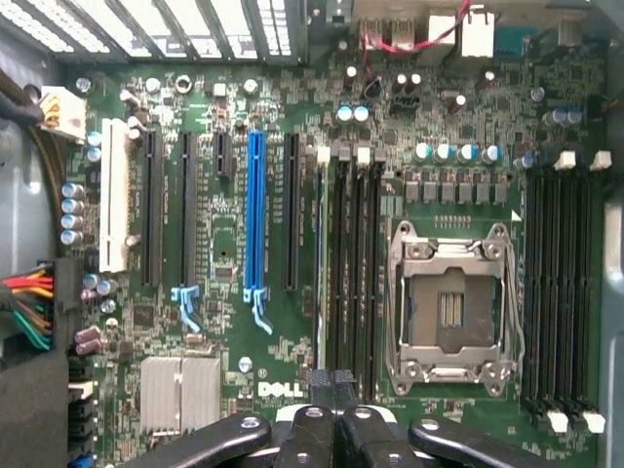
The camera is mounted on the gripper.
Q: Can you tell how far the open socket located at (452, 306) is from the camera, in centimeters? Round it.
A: 23 cm from the camera.
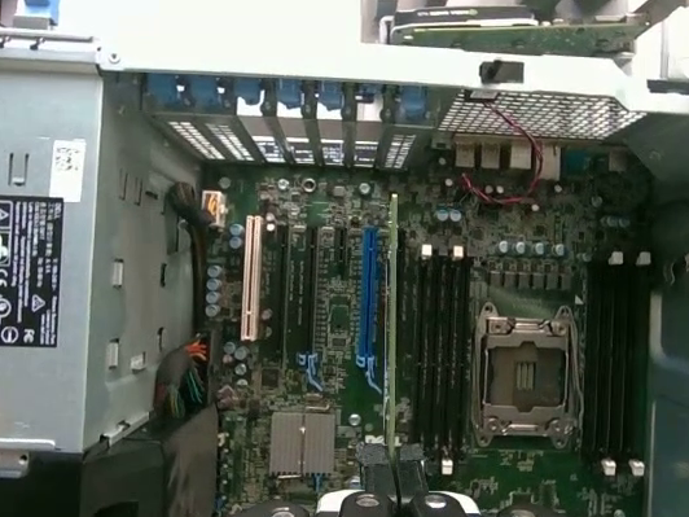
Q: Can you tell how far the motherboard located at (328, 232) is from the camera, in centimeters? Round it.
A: 37 cm from the camera.
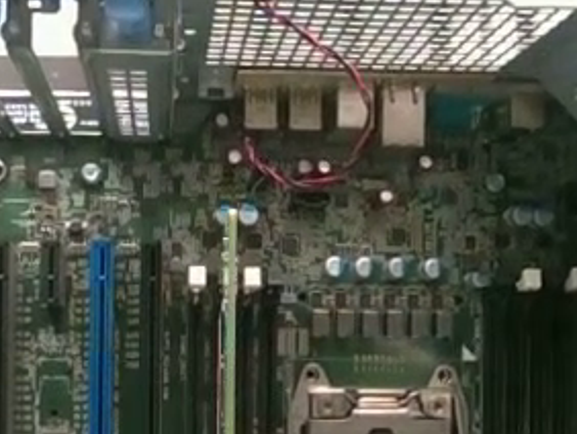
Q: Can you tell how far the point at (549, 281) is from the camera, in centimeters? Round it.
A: 35 cm from the camera.
